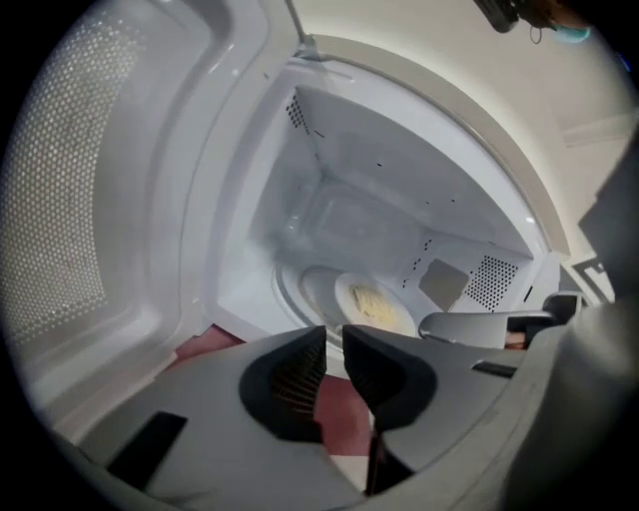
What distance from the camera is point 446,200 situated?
0.165 meters

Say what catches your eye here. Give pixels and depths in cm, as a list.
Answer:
- turntable [305, 289]: 18.3 cm

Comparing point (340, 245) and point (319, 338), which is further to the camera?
point (340, 245)

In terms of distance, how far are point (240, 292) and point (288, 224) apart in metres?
0.188

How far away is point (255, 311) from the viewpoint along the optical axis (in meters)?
0.124

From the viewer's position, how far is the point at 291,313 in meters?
0.141

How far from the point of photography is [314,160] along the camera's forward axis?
20.1 centimetres

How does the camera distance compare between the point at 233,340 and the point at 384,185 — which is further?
the point at 384,185

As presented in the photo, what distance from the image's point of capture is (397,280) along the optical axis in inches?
14.32

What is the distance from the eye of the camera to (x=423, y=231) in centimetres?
32.3

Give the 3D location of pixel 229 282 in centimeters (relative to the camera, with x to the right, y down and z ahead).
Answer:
(-8.3, 2.5, 11.8)

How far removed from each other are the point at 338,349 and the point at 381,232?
0.942 ft

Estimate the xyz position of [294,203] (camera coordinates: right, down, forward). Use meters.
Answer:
(-0.057, -0.097, 0.276)

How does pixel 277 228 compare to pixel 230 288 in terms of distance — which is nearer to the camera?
pixel 230 288

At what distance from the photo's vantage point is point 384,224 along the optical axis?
0.337 metres

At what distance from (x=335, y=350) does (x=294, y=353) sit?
0.073 m

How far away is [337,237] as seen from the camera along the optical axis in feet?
1.164

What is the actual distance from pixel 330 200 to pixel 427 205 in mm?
199
